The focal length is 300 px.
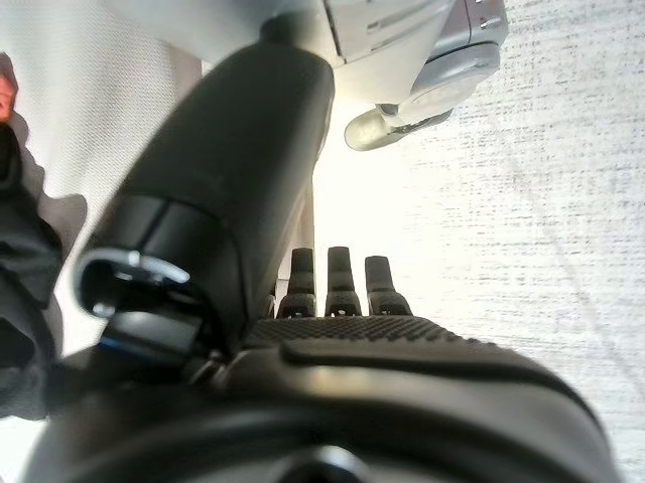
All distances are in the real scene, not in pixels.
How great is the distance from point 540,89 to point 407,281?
0.41 metres

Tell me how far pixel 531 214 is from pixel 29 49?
75.8 cm

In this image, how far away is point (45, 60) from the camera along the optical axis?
0.32m

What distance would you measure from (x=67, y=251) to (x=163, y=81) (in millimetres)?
224

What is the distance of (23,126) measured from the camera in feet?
1.03

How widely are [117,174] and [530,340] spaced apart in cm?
81.1

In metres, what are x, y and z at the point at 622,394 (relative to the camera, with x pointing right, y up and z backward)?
(0.685, -0.329, -0.621)

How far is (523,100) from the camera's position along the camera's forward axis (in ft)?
1.63

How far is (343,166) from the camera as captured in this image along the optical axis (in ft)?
2.04

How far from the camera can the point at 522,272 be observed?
23.28 inches

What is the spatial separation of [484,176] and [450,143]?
8.6cm

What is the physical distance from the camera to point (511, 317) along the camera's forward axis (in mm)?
633

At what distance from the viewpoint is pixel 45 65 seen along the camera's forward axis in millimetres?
318

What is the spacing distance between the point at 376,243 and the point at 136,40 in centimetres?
52.8

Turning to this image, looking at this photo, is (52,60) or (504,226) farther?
(504,226)

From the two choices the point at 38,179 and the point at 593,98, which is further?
the point at 593,98

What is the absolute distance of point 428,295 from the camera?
2.200 ft

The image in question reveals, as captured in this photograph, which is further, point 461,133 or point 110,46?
point 461,133

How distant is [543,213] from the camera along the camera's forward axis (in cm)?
54.4

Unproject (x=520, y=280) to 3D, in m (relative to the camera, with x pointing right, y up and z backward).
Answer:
(0.439, -0.080, -0.599)

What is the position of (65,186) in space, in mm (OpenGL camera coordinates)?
(-260, 59, -339)
